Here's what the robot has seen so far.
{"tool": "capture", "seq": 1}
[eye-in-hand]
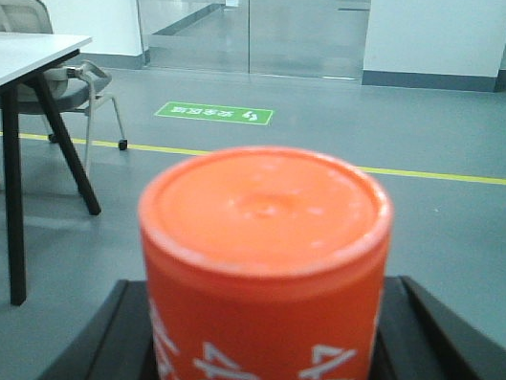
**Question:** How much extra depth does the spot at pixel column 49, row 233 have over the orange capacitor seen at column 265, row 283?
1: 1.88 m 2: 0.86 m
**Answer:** 1

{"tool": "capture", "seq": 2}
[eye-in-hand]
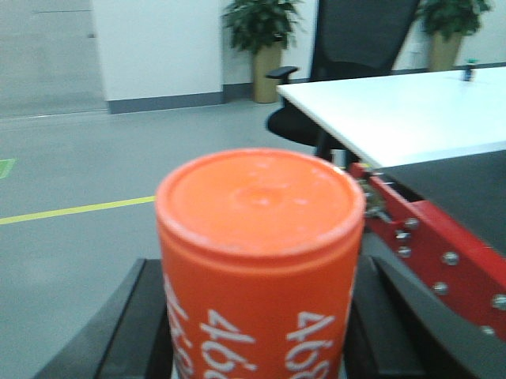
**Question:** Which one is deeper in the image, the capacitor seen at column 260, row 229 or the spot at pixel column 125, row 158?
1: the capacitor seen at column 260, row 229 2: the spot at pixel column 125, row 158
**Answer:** 2

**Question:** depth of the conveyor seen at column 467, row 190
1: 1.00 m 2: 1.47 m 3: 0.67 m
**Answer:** 3

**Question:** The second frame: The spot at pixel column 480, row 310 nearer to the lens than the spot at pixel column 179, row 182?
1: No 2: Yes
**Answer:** 1

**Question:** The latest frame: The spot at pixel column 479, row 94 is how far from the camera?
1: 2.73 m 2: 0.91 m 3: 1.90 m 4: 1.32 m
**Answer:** 4

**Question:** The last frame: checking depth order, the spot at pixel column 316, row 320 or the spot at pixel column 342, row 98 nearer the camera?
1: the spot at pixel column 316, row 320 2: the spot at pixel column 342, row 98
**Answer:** 1

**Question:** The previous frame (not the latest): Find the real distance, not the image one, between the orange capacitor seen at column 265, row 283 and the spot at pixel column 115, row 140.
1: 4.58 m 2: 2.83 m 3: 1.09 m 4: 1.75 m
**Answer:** 2

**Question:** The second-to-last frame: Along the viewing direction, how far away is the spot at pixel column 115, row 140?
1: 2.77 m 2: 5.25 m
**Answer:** 1

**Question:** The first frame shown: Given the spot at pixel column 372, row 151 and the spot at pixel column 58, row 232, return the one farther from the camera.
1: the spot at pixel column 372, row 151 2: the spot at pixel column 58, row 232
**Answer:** 1

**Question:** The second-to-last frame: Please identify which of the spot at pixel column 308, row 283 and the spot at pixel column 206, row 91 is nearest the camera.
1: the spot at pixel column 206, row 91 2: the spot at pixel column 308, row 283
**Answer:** 2

